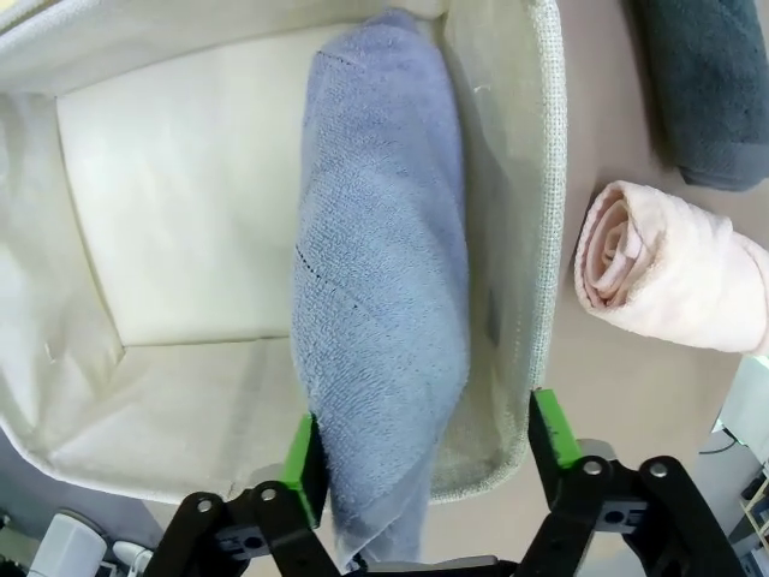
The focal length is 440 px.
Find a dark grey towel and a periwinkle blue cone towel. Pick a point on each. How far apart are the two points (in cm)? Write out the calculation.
Dark grey towel: pixel (709, 66), depth ≈ 16.1 cm
Periwinkle blue cone towel: pixel (380, 333), depth ≈ 13.4 cm
Offset in the image plane ≈ 22.0 cm
Depth offset = 16.1 - 13.4 = 2.7 cm
Straight-line distance = √(offset in the image plane² + depth offset²) = √(22.0² + 2.7²) = 22.2 cm
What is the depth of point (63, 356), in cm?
22.6
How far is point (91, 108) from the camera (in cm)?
22.1
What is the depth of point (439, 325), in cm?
14.2
